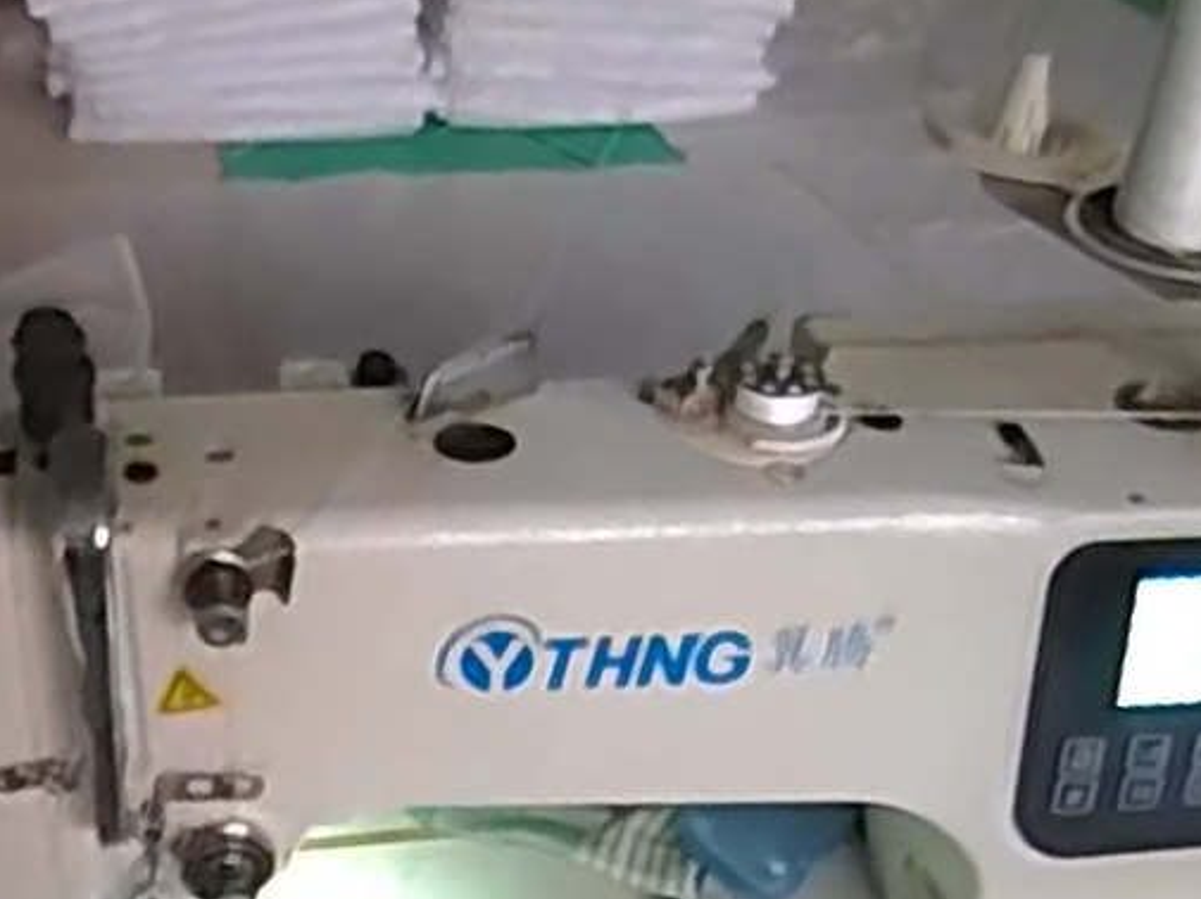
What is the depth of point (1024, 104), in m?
1.039
